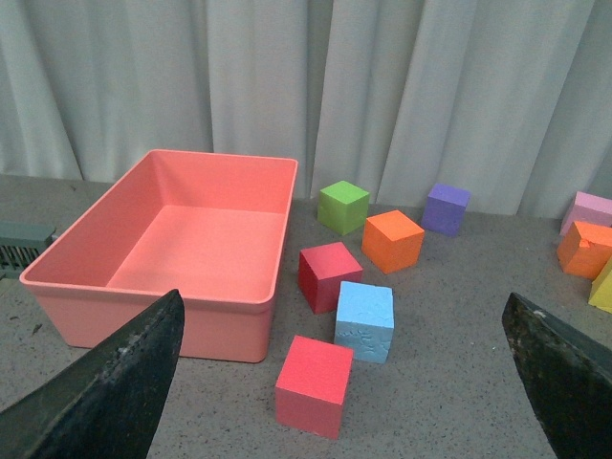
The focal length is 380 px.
further back: the point at column 569, row 199 or the point at column 273, row 396 = point at column 569, row 199
3D dist the point at column 273, row 396 to the point at column 58, row 37 (cm) = 65
true distance the point at column 365, row 150 to the point at column 401, row 67 (cm) = 15
line length the point at column 569, row 199 to the point at column 485, row 282 (cm) = 29
the point at column 48, row 99 observed depth (cm) = 66
depth of the point at column 365, row 150 (cm) = 68
the point at column 401, row 67 z distance from camera (cm) = 60
